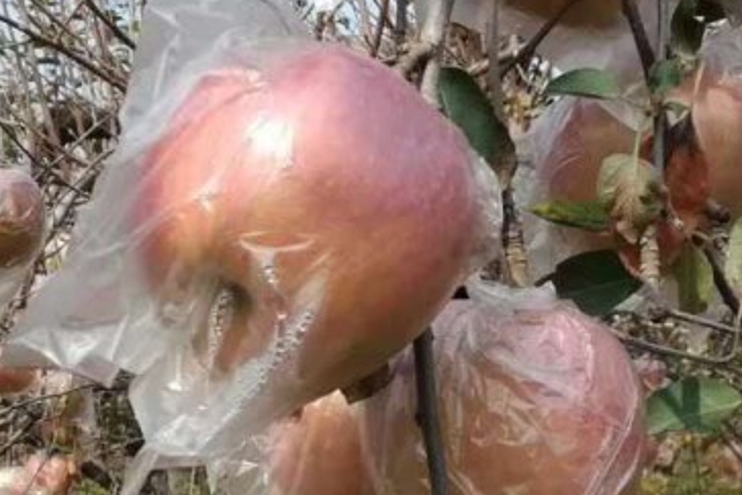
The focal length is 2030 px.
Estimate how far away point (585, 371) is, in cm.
60.9
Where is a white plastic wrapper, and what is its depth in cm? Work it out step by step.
Pixel: (258, 223)
Edge pixels: (140, 424), (358, 54)
Span in the image = √((358 - 140)² + (424 - 54)²) = 429 px
Real span ≈ 11.2 cm
Depth = focal length · real span / span in the image = 2030 · 11.2 / 429 = 53.0 cm
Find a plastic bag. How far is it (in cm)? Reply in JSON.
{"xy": [497, 463], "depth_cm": 60.1}
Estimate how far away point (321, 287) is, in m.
0.51
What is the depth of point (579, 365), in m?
0.61
